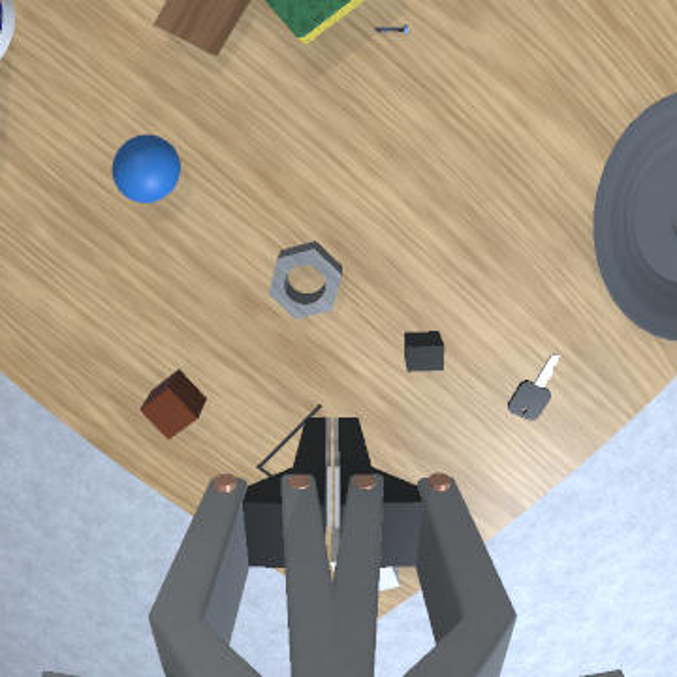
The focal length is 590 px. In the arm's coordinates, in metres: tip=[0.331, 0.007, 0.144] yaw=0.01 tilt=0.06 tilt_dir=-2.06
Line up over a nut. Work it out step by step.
Nut: at (298, 298)
Spot straight below the gripper: (341, 243)
Gap right in the picture: about -0.025 m
Gap up in the picture: about -0.031 m
Picture right, in the arm's axes = (cos(yaw), sin(yaw)) = (cos(0.01), sin(0.01)) = (1.000, 0.010)
Picture up, in the arm's axes = (-sin(yaw), cos(yaw)) = (-0.010, 1.000)
Move = gap right * picture right + gap up * picture up = -0.025 * (1.000, 0.010) + (-0.031) * (-0.010, 1.000) = (-0.025, -0.031) m
New position = tip + move = (0.331, 0.007) + (-0.025, -0.031) = (0.306, -0.024) m
Length of the move = sqrt((-0.025)^2 + (-0.031)^2) = 0.040 m
Lined up to begin with (within 0.02 m)? 0.040 >= 0.02, so no
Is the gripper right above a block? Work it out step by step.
Block: at (424, 350)
Spot straight below the gripper: (341, 243)
Gap right in the picture: about 0.050 m
Gap up in the picture: about -0.060 m
Picture right, in the arm's axes = (cos(yaw), sin(yaw)) = (cos(0.01), sin(0.01)) = (1.000, 0.010)
Picture up, in the arm's axes = (-sin(yaw), cos(yaw)) = (-0.010, 1.000)
Move = gap right * picture right + gap up * picture up = 0.050 * (1.000, 0.010) + (-0.060) * (-0.010, 1.000) = (0.051, -0.059) m
New position = tip + move = (0.331, 0.007) + (0.051, -0.059) = (0.382, -0.052) m
Length of the move = sqrt(0.051^2 + (-0.059)^2) = 0.078 m
Lined up (within 0.02 m)? 0.078 >= 0.02, so no
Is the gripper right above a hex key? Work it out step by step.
Hex key: at (284, 440)
Spot straight below the gripper: (341, 243)
Gap right in the picture: about -0.038 m
Gap up in the picture: about -0.138 m
Picture right, in the arm's axes = (cos(yaw), sin(yaw)) = (cos(0.01), sin(0.01)) = (1.000, 0.010)
Picture up, in the arm's axes = (-sin(yaw), cos(yaw)) = (-0.010, 1.000)
Move = gap right * picture right + gap up * picture up = -0.038 * (1.000, 0.010) + (-0.138) * (-0.010, 1.000) = (-0.037, -0.138) m
New position = tip + move = (0.331, 0.007) + (-0.037, -0.138) = (0.294, -0.131) m
Length of the move = sqrt((-0.037)^2 + (-0.138)^2) = 0.143 m
Lined up (within 0.02 m)? 0.143 >= 0.02, so no
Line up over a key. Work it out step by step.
Key: at (533, 393)
Spot straight below the gripper: (341, 243)
Gap right in the picture: about 0.131 m
Gap up in the picture: about -0.099 m
Picture right, in the arm's axes = (cos(yaw), sin(yaw)) = (cos(0.01), sin(0.01)) = (1.000, 0.010)
Picture up, in the arm's axes = (-sin(yaw), cos(yaw)) = (-0.010, 1.000)
Move = gap right * picture right + gap up * picture up = 0.131 * (1.000, 0.010) + (-0.099) * (-0.010, 1.000) = (0.132, -0.098) m
New position = tip + move = (0.331, 0.007) + (0.132, -0.098) = (0.463, -0.091) m
Length of the move = sqrt(0.132^2 + (-0.098)^2) = 0.164 m
Lined up to begin with (within 0.02 m)? 0.164 >= 0.02, so no
